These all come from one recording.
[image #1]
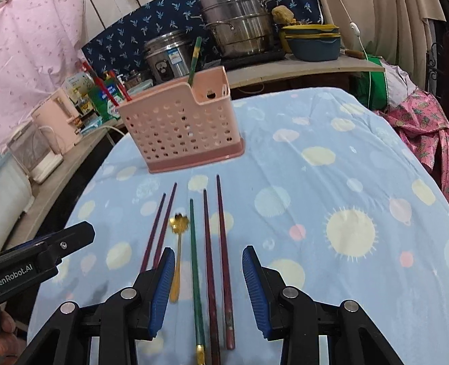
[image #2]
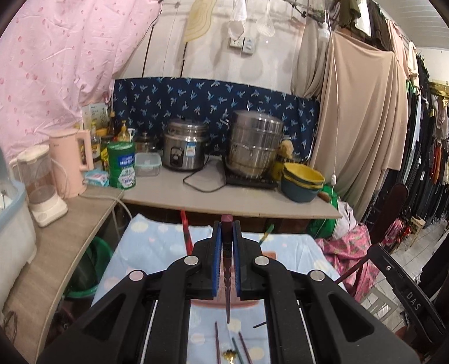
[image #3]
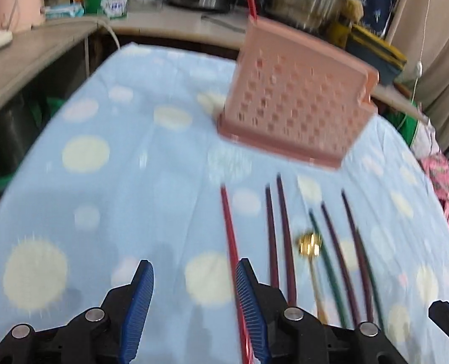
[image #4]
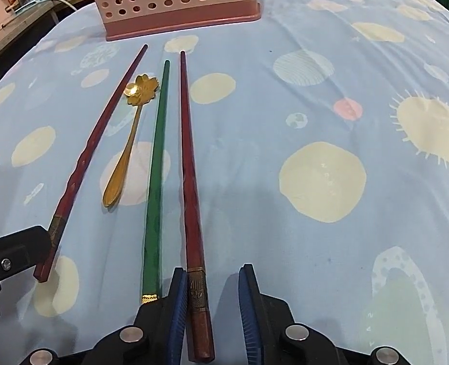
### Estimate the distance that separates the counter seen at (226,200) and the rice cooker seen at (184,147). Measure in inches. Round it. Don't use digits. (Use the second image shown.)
fourteen inches

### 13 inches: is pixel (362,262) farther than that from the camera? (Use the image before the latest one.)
no

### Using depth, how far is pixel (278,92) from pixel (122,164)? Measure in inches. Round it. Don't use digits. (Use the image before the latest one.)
seven inches

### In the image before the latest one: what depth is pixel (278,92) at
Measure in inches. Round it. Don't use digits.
eleven inches

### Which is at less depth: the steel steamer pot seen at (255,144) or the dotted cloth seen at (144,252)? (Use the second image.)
the dotted cloth

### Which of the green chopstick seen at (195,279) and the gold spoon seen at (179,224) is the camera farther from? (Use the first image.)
the gold spoon

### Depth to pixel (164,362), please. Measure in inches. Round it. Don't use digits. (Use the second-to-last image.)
six inches

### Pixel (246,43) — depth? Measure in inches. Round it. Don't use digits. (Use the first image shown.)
twenty-eight inches

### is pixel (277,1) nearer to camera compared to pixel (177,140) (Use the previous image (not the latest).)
no

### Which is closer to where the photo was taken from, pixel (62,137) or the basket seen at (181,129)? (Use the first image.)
the basket seen at (181,129)

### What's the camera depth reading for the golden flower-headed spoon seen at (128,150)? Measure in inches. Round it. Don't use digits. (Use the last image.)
seven inches

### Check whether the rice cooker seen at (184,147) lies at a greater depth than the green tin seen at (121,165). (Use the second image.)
yes

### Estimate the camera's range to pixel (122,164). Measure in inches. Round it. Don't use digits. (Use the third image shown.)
ten inches

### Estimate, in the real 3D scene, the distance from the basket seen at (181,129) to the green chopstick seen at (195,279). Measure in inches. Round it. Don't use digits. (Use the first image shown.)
nine inches

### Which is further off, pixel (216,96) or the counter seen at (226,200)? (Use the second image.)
pixel (216,96)

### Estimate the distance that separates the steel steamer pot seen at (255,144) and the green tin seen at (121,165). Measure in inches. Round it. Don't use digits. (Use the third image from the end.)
twenty-four inches

